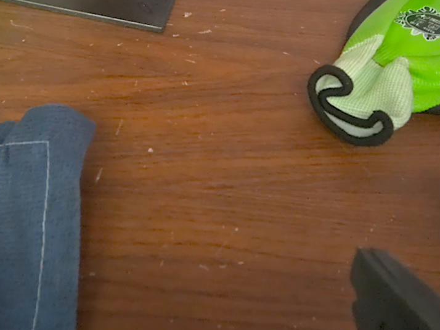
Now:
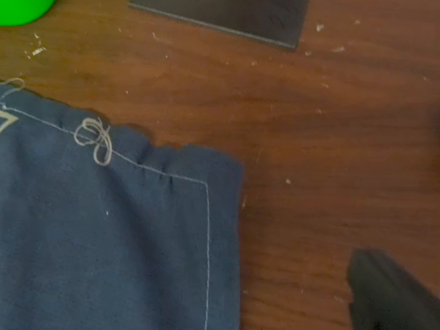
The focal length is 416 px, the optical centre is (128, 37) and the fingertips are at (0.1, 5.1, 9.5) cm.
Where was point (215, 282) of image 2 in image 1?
[50, 260]
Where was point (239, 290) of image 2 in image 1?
[79, 267]
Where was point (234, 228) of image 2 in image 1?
[76, 187]
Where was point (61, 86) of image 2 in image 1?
out of view
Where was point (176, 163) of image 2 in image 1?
[16, 129]
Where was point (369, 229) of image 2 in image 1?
[237, 190]
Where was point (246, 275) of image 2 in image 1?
[95, 253]
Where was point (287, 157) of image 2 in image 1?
[150, 127]
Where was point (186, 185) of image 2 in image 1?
[25, 150]
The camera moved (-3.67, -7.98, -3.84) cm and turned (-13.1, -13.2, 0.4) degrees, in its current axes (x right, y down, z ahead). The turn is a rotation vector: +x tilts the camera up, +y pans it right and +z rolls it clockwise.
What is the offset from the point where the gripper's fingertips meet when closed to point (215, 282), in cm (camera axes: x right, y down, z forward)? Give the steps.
Match in image 1: (50, 260)
Lens distortion: small
With the camera's turn undone = (50, 260) rotated by (13.1, 13.2, -0.4) degrees = (151, 147)
Disparity in y = 147 - 282 = -135 px
Pixels from centre = 147 - 37 = 110 px
Depth = (focal length · move down - pixels from centre · move ahead) / disparity = (416 · (-7.98) - 110 · (-3.84)) / (-135) = (-3319.68 - (-422.4)) / (-135) = -2897.28 / (-135) = 21.5 cm
Right of the camera ≈ 4.5 cm
Down from the camera ≈ 11.9 cm
Offset = (right, down, depth) - fingertips = (4.5, 11.9, 21.5) - (0.1, 5.1, 9.5) = (4.4, 6.8, 12.0) cm
Between the fingers? no
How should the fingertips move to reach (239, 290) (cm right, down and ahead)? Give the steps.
Match in image 1: (79, 267)
Lens distortion: small
With the camera's turn undone = (79, 267) rotated by (13.1, 13.2, -0.4) degrees = (177, 155)
Disparity in y = 155 - 290 = -135 px
Pixels from centre = 155 - 37 = 118 px
Depth = (focal length · move down - pixels from centre · move ahead) / disparity = (416 · (-7.98) - 118 · (-3.84)) / (-135) = (-3319.68 - (-453.12)) / (-135) = -2866.56 / (-135) = 21.2 cm
Right of the camera ≈ 5.7 cm
Down from the camera ≈ 12.0 cm
Offset = (right, down, depth) - fingertips = (5.7, 12.0, 21.2) - (0.1, 5.1, 9.5) = (5.6, 6.9, 11.7) cm
Between the fingers? no
